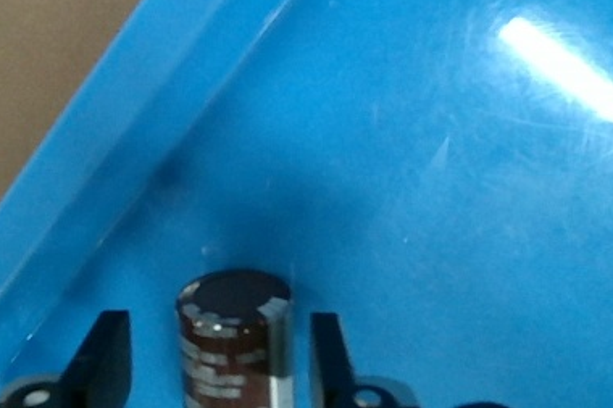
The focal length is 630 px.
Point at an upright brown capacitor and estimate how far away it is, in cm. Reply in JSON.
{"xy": [234, 374], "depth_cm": 14.6}
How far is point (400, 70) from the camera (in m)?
0.153
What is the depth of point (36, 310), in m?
0.173
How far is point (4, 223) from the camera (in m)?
0.143
